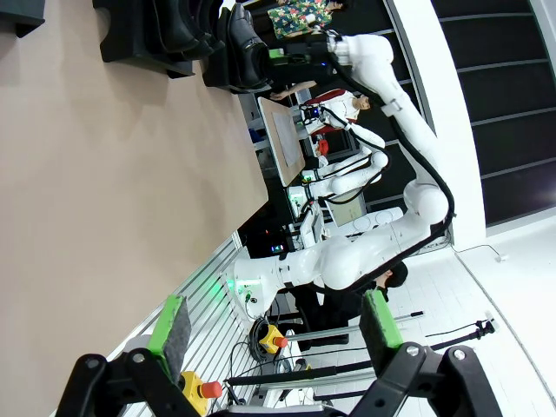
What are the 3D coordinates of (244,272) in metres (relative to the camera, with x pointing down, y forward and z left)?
(0.189, 0.991, 0.105)

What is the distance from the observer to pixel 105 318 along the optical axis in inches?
13.07

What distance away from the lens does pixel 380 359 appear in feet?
0.368

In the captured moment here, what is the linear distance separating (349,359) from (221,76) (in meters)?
2.623

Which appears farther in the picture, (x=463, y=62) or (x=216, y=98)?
(x=463, y=62)

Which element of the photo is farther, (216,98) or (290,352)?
(290,352)

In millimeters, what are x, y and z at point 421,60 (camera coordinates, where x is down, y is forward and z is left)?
(-2104, 3668, -1984)

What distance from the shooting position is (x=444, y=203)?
29.91 inches

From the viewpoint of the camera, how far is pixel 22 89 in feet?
0.852

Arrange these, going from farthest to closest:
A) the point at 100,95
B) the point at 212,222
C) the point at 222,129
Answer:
the point at 222,129 → the point at 212,222 → the point at 100,95

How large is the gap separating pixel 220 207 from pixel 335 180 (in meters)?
1.459

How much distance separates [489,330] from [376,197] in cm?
423.2

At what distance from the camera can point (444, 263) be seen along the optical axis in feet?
12.814

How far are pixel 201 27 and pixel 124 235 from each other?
1.208ft

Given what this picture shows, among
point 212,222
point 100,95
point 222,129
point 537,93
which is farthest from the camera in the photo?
point 537,93

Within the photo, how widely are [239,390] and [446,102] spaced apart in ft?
14.173

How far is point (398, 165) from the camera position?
14.502 ft

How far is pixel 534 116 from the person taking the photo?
10.844 feet

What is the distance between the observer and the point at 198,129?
2.355 ft

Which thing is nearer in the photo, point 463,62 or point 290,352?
point 290,352

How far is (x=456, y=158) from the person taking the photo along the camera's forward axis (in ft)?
12.788

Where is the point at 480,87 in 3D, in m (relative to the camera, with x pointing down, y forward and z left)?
(-1.744, 3.477, -2.815)

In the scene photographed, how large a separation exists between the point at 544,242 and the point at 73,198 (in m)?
4.791
